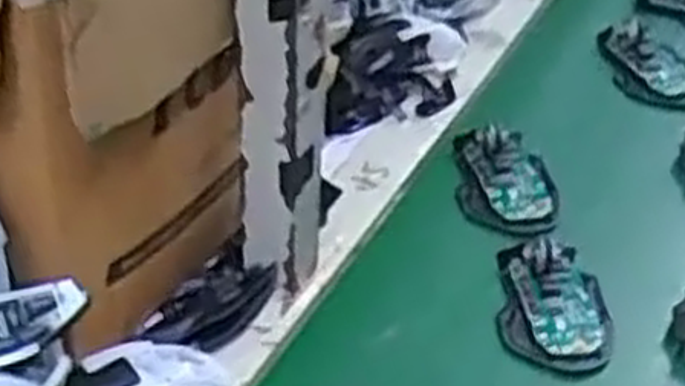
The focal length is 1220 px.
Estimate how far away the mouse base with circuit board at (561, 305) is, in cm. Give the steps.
Edge pixels: (551, 236), (551, 370)
Physical size ~ 8.8 cm
Size in the image = 370 - 236 = 134 px
Distance = focal length * physical size / size in the image = 1220 * 8.8 / 134 = 80.1 cm
